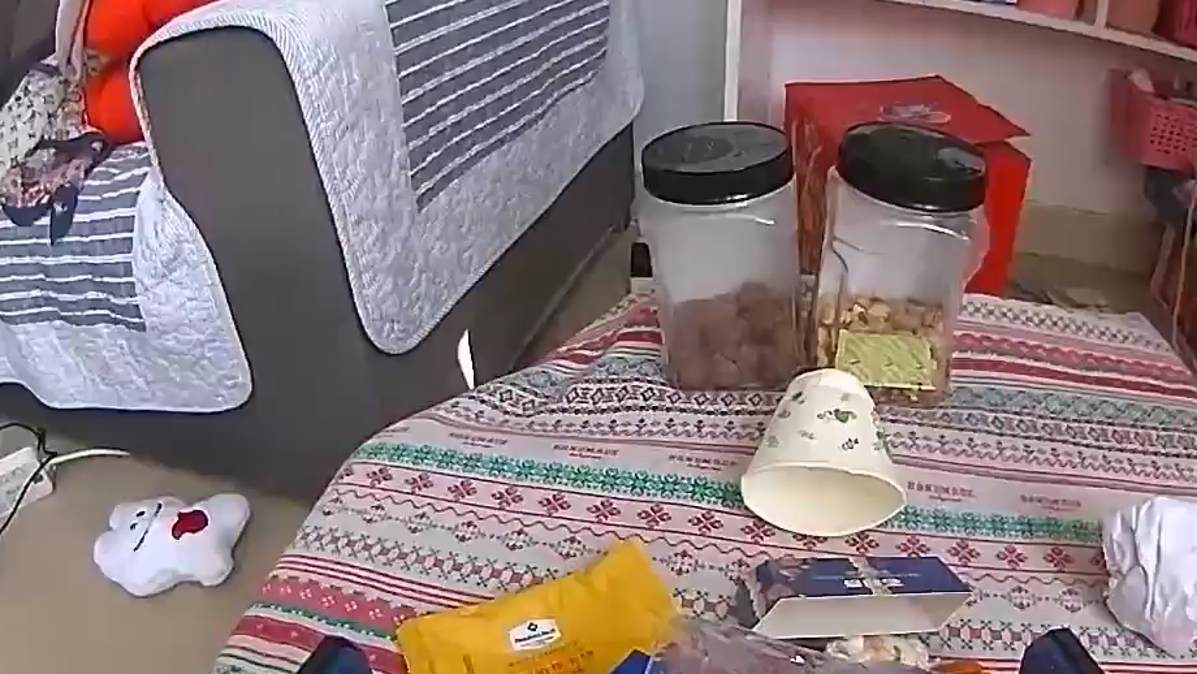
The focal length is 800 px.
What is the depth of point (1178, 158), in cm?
101.2
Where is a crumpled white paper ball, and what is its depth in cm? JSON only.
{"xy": [1170, 566], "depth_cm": 34.1}
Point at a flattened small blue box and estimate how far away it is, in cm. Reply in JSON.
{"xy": [858, 592], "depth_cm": 35.1}
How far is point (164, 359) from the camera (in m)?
0.639
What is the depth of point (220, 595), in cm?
68.7
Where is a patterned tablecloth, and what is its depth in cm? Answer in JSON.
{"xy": [1040, 397], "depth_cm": 53.0}
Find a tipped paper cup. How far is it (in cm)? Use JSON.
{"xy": [825, 456], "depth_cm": 40.6}
